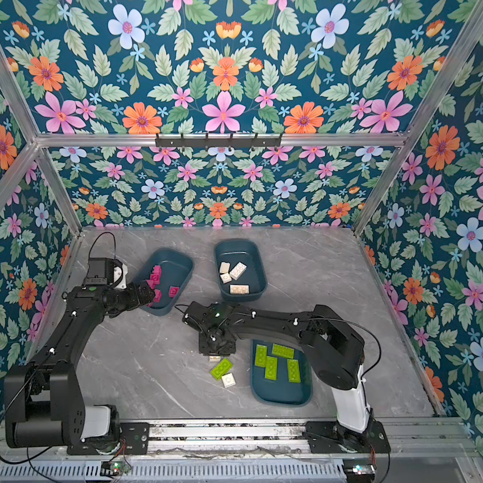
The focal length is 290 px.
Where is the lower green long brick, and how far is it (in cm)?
(225, 365), 87.0 cm
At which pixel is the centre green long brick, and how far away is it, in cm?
(261, 355), 88.4 cm
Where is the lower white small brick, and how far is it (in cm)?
(228, 380), 83.7 cm
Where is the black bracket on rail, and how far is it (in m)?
(207, 143), 0.933 m
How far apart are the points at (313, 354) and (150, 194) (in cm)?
85.1
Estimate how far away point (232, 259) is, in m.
1.10
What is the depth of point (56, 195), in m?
1.09
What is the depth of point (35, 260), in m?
0.99
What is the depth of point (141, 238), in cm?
119.0
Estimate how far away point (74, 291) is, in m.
0.62
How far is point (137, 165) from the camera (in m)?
1.04
